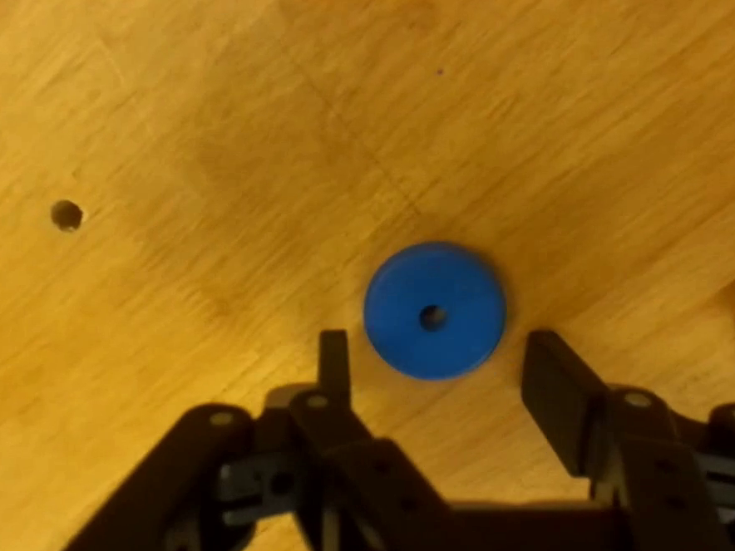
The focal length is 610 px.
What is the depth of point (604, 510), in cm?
9.7
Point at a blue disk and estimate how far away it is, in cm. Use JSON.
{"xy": [436, 296], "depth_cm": 16.5}
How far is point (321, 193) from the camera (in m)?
0.171
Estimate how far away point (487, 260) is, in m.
0.168
